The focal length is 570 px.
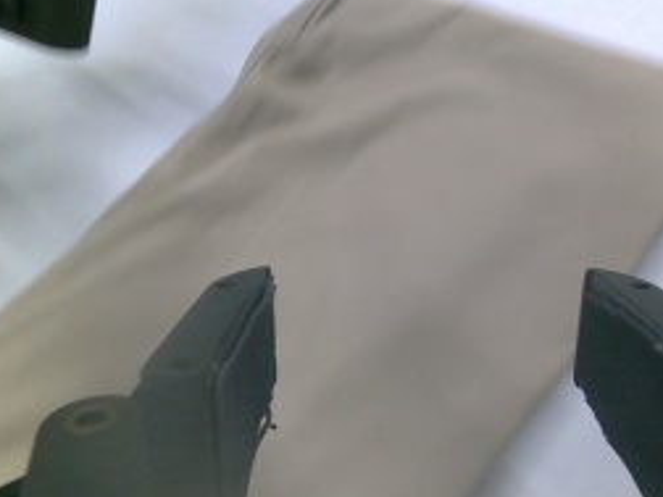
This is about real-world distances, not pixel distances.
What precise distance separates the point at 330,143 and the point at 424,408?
4.79 inches

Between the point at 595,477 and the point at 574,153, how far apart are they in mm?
120

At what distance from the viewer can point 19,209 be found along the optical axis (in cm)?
25.3

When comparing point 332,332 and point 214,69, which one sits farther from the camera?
point 214,69

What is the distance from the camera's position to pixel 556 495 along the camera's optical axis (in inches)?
5.56

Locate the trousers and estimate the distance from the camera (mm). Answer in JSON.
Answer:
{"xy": [388, 259], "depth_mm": 197}

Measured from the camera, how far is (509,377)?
16.3cm

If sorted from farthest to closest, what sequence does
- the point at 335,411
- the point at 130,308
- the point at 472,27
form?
the point at 472,27, the point at 130,308, the point at 335,411

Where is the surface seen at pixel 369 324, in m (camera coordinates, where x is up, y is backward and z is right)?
(-0.025, -0.183, 0.013)

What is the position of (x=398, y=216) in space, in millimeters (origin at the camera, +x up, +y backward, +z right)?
(11, -208, 25)

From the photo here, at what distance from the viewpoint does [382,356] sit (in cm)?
17.5

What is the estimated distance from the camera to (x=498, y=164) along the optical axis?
0.21 m

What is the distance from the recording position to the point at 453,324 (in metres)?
0.18

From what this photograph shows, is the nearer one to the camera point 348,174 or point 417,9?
point 348,174

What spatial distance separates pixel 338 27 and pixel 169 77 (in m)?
0.09

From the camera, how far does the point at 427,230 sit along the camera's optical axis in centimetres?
20.2

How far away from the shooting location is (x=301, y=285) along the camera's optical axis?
198mm

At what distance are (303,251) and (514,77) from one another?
0.397 ft
